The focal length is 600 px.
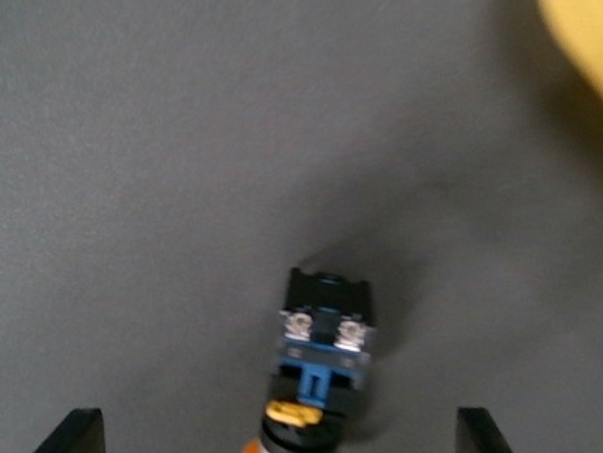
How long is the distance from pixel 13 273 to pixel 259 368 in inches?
3.90

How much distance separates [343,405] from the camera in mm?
199

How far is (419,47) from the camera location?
0.628 ft

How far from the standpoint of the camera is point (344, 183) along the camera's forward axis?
8.19 inches

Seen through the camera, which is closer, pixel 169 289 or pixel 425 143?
pixel 425 143

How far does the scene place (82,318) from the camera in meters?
0.229

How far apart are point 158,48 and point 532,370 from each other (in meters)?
0.179

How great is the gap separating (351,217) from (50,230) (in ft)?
0.356

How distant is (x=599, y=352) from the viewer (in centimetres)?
22.5

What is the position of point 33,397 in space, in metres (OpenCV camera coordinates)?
(-0.107, 0.069, 0.241)

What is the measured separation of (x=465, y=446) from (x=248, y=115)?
122 mm

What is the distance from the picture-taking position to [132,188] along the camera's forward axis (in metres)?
0.211

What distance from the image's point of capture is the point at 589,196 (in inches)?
8.05

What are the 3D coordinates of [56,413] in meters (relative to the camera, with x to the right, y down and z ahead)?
(-0.099, 0.075, 0.243)

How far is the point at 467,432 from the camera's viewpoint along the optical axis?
135 millimetres

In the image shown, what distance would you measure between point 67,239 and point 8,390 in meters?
0.072

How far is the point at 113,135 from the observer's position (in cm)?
20.6

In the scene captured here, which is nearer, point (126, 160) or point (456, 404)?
point (126, 160)

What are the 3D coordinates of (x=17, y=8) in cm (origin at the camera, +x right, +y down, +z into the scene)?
(-9.2, -7.1, 19.3)

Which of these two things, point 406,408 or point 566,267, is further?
point 406,408

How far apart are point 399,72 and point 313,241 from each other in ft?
0.214
